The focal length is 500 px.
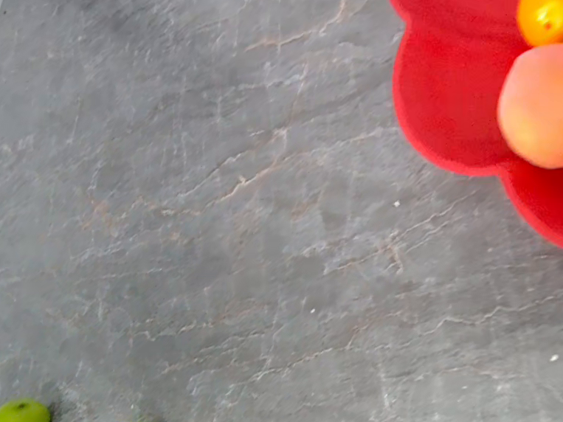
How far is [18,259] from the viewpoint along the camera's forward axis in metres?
0.511

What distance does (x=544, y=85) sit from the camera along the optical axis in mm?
167

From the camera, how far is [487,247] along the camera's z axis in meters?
0.225

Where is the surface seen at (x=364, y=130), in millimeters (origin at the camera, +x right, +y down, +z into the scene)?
(50, -44, 299)

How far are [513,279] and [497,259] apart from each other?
0.013 meters

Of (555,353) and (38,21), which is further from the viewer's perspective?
(38,21)

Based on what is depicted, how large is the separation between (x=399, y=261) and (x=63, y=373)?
0.946ft

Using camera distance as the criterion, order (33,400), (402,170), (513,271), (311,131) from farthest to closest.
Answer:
(33,400) > (311,131) > (402,170) > (513,271)

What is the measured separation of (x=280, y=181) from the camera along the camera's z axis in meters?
0.332

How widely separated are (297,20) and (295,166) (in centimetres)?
10.0

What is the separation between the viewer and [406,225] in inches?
10.27

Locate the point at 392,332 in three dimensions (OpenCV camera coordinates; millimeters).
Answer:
(56, 58, 246)

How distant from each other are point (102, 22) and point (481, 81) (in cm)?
39.5

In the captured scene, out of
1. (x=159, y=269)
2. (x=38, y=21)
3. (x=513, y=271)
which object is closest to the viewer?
(x=513, y=271)

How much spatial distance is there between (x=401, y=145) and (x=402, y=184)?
0.022 m

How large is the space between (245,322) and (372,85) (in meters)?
0.153

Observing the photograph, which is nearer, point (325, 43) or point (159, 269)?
point (325, 43)

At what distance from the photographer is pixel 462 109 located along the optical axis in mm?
220

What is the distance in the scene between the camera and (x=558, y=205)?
16.7 cm

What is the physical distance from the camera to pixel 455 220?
241 millimetres

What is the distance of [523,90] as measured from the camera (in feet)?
0.572

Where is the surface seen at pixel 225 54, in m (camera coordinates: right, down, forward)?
(-0.033, -0.102, 0.405)

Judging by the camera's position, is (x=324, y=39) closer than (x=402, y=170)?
No
